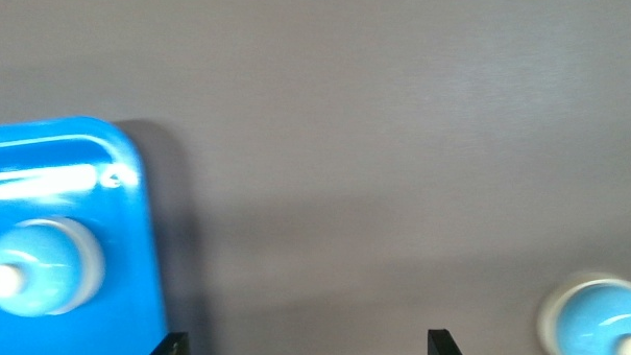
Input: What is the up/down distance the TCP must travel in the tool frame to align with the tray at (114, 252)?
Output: 0.6 cm up
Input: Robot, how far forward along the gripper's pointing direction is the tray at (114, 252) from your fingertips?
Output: 11.1 cm
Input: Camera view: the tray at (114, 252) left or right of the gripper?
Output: Left
